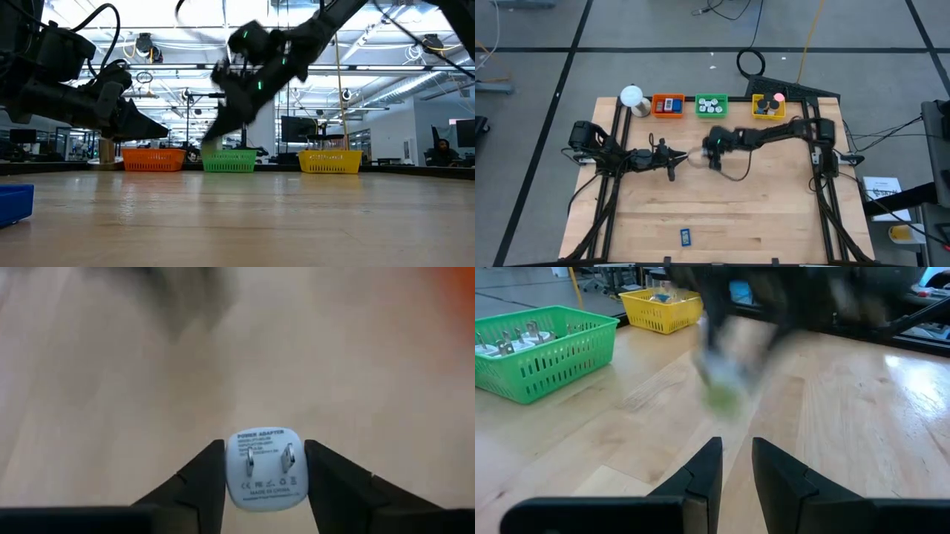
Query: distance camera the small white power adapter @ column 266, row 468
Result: Approx. 3.6 inches
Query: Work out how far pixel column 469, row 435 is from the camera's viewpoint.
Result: Approx. 7.0 inches
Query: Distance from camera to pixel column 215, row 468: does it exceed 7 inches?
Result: No
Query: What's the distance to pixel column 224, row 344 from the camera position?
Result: Approx. 8.3 inches
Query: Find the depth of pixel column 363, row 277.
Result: Approx. 9.7 inches
